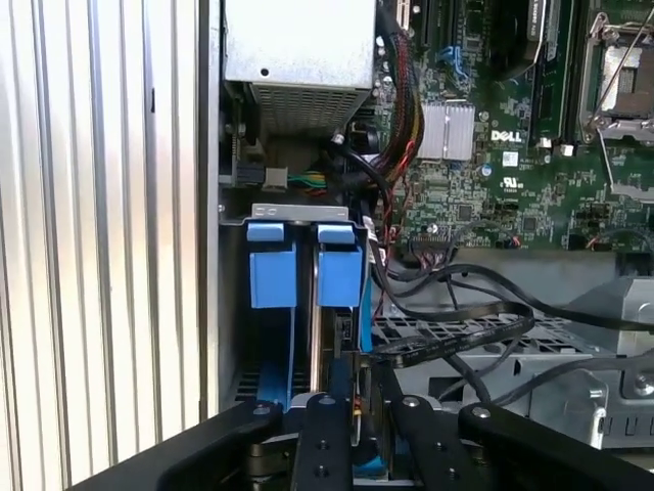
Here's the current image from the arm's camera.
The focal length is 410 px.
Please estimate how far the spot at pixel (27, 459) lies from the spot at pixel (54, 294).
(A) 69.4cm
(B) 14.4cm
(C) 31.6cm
B
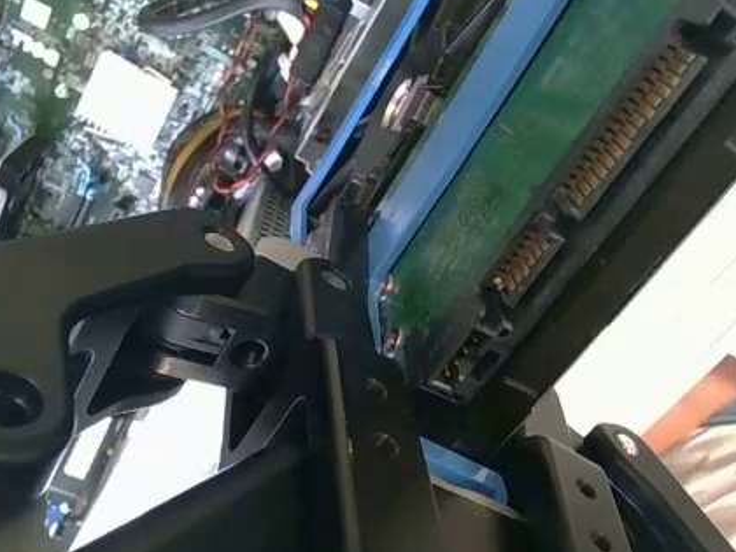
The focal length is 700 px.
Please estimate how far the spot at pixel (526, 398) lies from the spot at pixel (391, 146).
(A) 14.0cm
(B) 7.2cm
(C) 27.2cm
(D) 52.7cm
B
